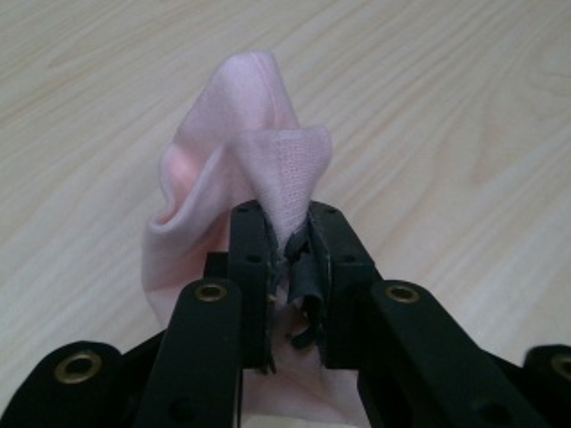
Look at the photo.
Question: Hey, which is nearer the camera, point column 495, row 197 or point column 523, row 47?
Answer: The closer one is point column 495, row 197.

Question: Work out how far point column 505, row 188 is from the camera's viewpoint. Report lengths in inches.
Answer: Approximately 7.9 inches.

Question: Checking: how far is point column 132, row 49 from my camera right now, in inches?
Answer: Roughly 7.9 inches.

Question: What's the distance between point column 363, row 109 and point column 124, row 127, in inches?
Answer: They're about 4.8 inches apart.

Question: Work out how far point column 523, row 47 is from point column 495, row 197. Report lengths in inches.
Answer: Approximately 4.1 inches.

